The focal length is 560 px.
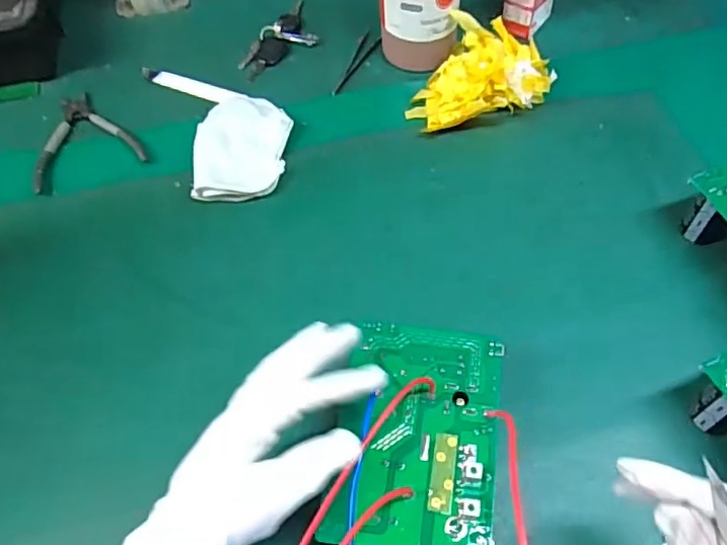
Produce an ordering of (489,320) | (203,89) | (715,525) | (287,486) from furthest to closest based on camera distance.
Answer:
(203,89) → (489,320) → (287,486) → (715,525)

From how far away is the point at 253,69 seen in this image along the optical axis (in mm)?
694

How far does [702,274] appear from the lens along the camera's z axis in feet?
1.616

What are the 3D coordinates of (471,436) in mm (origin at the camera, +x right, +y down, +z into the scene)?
(75, 112, 371)

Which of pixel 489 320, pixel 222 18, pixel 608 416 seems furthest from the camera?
pixel 222 18

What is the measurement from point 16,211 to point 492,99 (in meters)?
0.488

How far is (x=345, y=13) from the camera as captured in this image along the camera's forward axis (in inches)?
29.46

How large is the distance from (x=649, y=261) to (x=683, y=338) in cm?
8.4

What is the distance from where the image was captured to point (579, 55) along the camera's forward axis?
2.435ft

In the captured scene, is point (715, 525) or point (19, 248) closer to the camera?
point (715, 525)

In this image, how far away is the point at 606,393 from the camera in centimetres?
44.2

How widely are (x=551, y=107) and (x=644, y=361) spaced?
0.980ft

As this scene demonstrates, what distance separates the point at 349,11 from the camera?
748 millimetres

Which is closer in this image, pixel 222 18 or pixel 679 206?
pixel 679 206

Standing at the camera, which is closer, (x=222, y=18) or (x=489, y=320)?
(x=489, y=320)

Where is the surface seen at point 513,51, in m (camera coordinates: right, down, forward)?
(0.165, -0.237, 0.615)

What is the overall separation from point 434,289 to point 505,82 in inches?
9.92

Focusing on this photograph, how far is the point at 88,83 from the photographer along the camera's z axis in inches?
27.26

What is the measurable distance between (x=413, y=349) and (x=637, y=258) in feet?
0.836

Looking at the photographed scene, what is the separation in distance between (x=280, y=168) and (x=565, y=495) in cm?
40.4

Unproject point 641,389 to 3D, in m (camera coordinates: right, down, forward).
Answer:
(0.233, 0.098, 0.443)

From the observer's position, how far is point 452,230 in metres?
0.541

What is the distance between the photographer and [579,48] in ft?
2.413
